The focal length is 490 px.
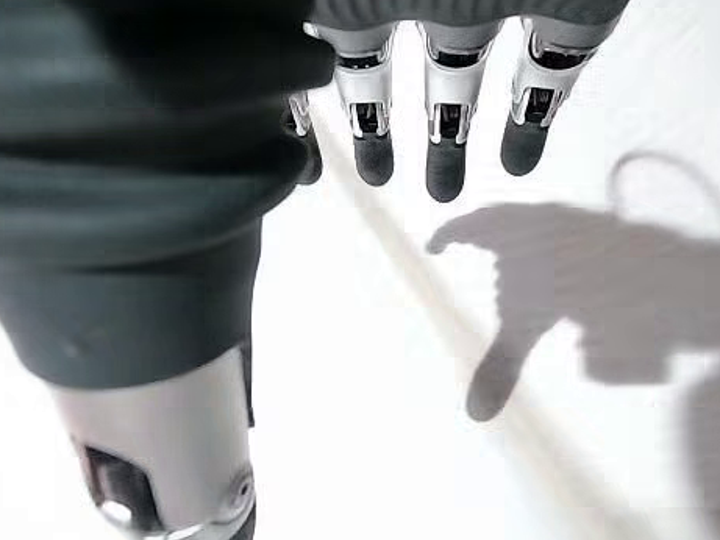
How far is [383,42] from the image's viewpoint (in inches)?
5.86

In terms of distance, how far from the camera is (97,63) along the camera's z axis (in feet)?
0.152

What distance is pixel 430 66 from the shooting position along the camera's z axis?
15.9 cm

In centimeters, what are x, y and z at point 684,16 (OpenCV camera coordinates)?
(23.4, -18.2, 36.0)

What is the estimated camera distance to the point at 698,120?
34.3 centimetres

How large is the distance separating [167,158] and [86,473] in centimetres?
4.7

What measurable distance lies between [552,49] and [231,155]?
0.351 feet

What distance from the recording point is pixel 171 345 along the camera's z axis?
61mm

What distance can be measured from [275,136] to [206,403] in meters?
0.037

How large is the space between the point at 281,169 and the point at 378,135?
0.133 meters

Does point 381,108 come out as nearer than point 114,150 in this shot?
No

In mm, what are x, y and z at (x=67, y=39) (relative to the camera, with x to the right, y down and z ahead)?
(-25, -20, 45)

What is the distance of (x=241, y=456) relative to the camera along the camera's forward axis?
0.252 ft

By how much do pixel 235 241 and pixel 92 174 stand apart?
16 millimetres

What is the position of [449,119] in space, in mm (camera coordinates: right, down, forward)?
(31, -52, 176)

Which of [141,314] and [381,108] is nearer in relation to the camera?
[141,314]

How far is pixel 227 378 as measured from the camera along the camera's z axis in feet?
0.226

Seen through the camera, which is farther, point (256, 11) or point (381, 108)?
point (381, 108)

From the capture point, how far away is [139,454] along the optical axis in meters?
0.066

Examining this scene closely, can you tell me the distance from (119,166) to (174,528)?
0.174ft

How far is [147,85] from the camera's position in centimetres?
4.8
